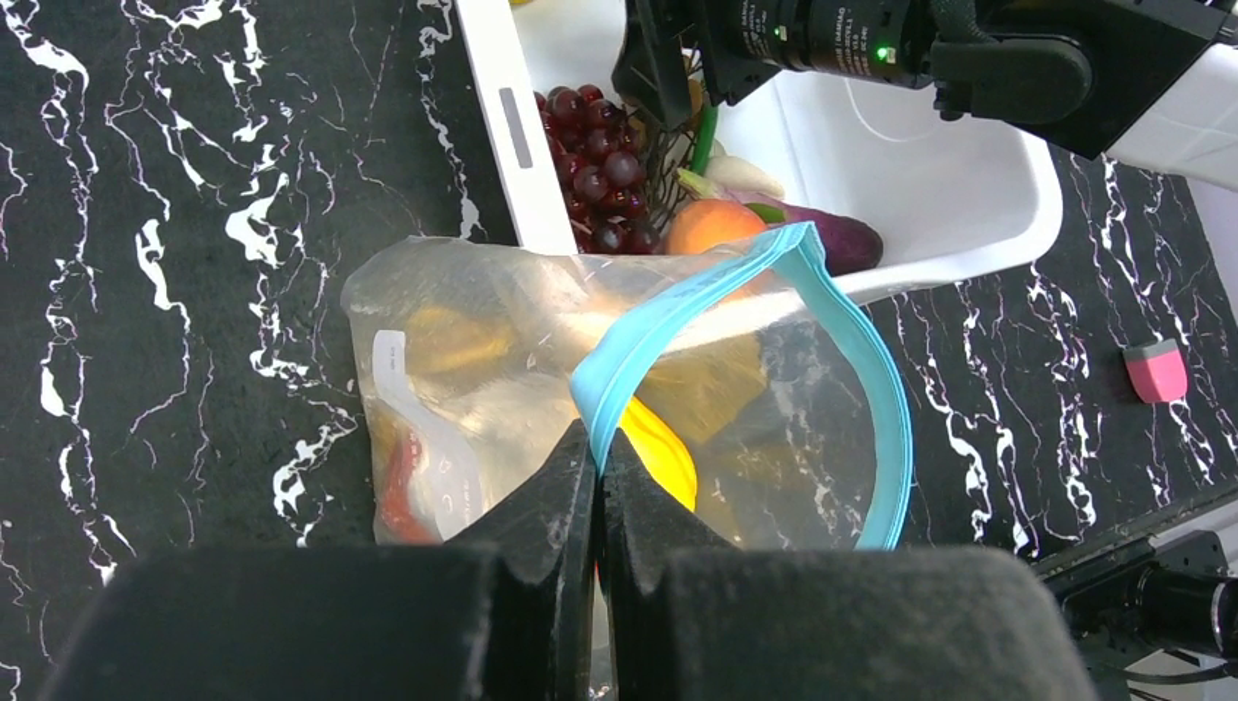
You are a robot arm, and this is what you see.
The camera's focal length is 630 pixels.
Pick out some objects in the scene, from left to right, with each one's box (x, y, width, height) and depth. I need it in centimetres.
- white plastic bin: [512, 0, 549, 304], 41.0 cm
- red grape bunch: [536, 85, 124, 169], 37.3 cm
- orange fruit: [666, 199, 100, 57], 37.6 cm
- purple eggplant: [677, 169, 206, 107], 43.7 cm
- pink eraser: [1123, 339, 65, 64], 54.5 cm

